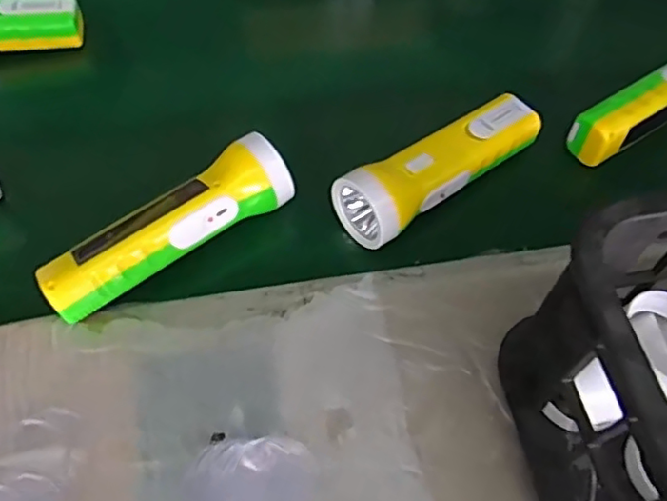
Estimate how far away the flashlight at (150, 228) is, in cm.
38.6
